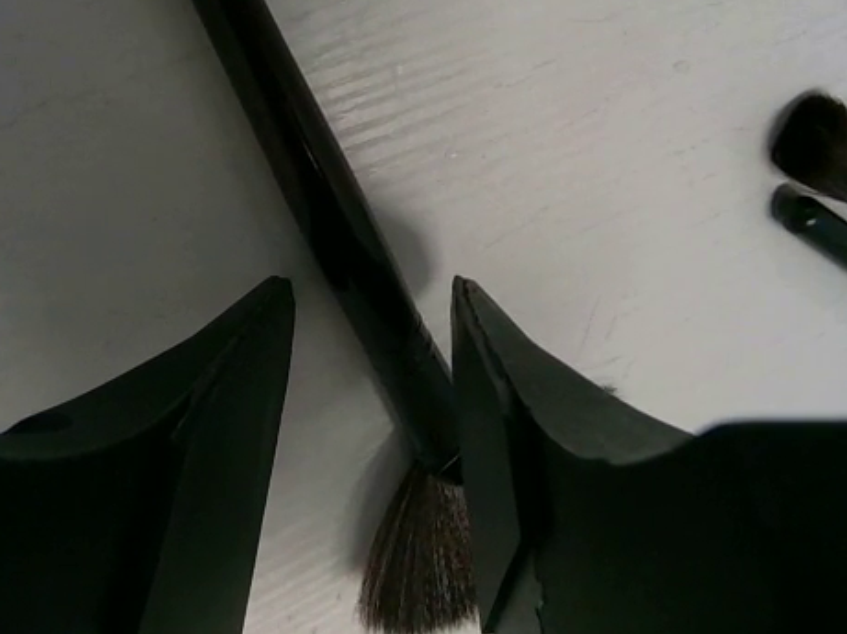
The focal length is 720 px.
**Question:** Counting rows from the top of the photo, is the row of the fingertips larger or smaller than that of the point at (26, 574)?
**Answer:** smaller

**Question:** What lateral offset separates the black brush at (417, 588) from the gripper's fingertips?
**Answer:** right by 11 mm

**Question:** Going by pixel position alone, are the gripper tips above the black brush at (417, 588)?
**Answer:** yes

